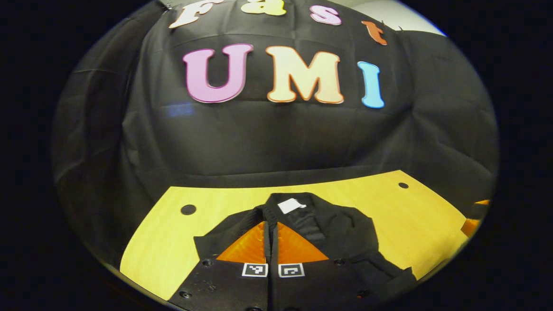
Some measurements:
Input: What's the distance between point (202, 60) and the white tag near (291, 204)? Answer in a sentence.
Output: The Euclidean distance from point (202, 60) to the white tag near (291, 204) measures 71.5 cm.
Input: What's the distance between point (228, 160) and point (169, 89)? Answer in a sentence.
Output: The Euclidean distance from point (228, 160) to point (169, 89) measures 47.0 cm.
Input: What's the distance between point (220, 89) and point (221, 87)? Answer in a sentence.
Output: The Euclidean distance from point (220, 89) to point (221, 87) measures 1.0 cm.
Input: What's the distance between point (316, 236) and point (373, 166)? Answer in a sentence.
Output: The Euclidean distance from point (316, 236) to point (373, 166) measures 59.8 cm.
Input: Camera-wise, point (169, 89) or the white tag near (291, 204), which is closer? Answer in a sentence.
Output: Between point (169, 89) and the white tag near (291, 204), the lens is nearest to the white tag near (291, 204).
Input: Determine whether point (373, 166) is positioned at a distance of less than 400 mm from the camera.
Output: nope
